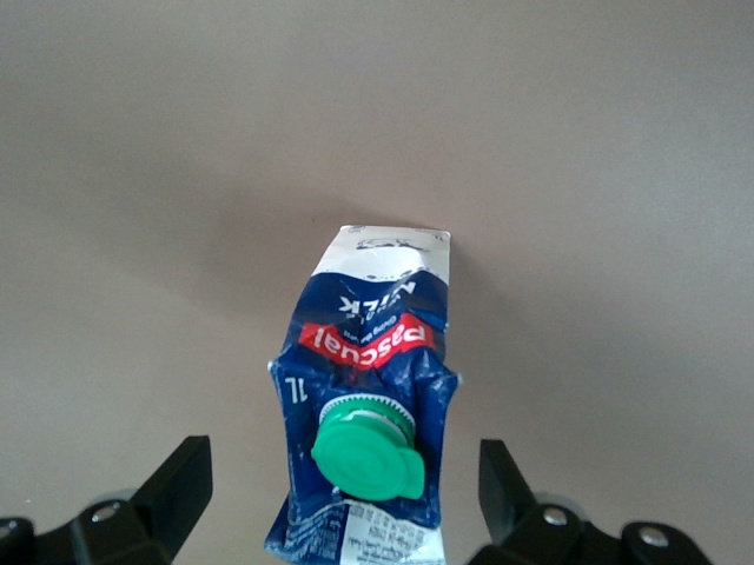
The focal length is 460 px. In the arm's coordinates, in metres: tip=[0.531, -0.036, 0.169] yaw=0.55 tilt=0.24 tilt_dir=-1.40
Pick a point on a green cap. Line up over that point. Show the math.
Green cap: pixel (362, 452)
Going straight down, the gripper lands at: (349, 450)
Gap right in the image ≈ 0.008 m
Gap up in the image ≈ 0.020 m
Image right, in the arm's axes = (cos(yaw), sin(yaw)) = (cos(0.55), sin(0.55)) = (0.853, 0.523)
Image up, in the arm's axes = (-sin(yaw), cos(yaw)) = (-0.523, 0.853)
Move = gap right × image right + gap up × image up = 0.008 × (0.853, 0.523) + 0.020 × (-0.523, 0.853) = (-0.004, 0.021) m
Goal = tip + move = (0.531, -0.036) + (-0.004, 0.021) = (0.527, -0.015) m
Distance to move = √((-0.004)² + 0.021²) = 0.021 m
Already lined up (within 0.02 m)? 0.021 ≥ 0.02, so no
